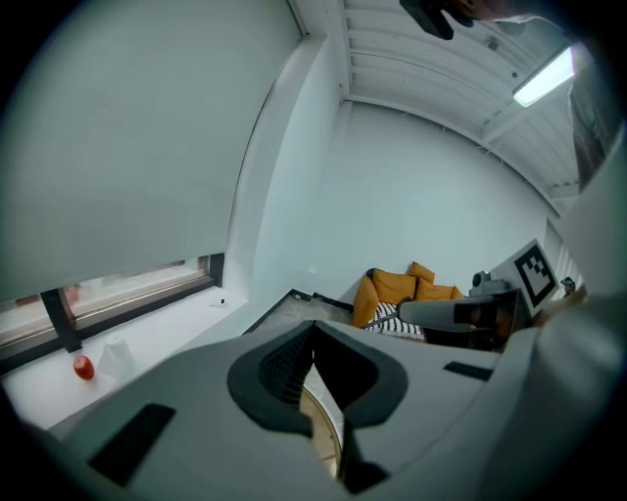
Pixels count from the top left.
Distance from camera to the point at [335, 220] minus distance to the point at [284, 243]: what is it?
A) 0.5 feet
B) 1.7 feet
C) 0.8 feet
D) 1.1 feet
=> B)
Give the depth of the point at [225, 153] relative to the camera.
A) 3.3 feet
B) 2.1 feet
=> B)
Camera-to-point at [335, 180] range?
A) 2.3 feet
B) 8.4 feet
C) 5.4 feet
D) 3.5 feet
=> C)
